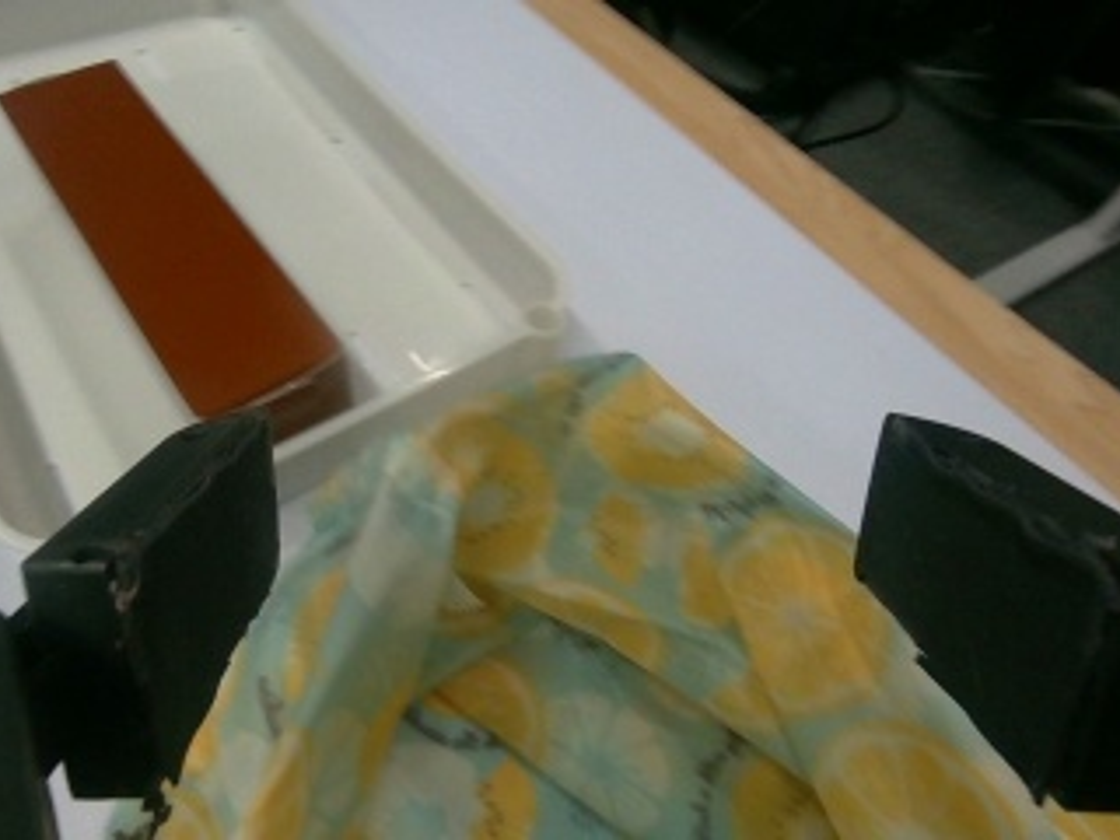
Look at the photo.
If the brown Oreo box at (250, 351) were shoved to the right across the picture, would it head toward the edge or the middle?

the middle

The brown Oreo box at (250, 351) would vanish from the frame earliest under a pan in which direction, right or left?

right

